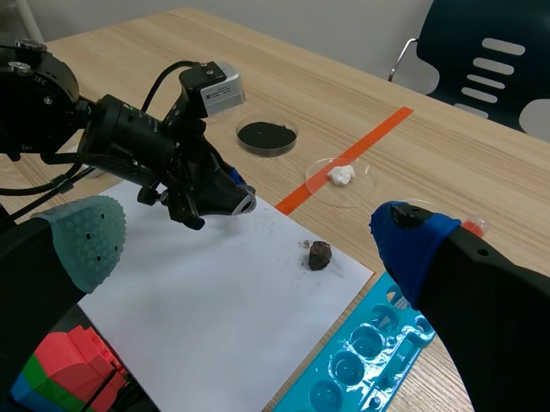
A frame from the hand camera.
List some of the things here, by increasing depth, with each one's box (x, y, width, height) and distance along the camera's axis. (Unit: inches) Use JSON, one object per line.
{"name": "red plastic block", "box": [34, 332, 83, 80], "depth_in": 9.4}
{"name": "blue plastic tray", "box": [273, 273, 162, 139], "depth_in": 10.2}
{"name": "red plastic block", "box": [68, 326, 58, 65], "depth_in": 10.3}
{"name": "white paper sheet", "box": [80, 182, 292, 230], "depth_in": 11.8}
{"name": "dark brown rock", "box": [309, 241, 23, 29], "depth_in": 13.0}
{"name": "orange tape strip", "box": [276, 107, 137, 108], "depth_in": 16.1}
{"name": "petri dish", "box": [305, 158, 73, 50], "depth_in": 16.5}
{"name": "white cotton ball", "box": [327, 165, 28, 20], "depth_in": 16.5}
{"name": "petri dish", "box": [235, 115, 63, 42], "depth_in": 19.3}
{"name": "black plastic chair", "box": [388, 0, 162, 131], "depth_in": 38.9}

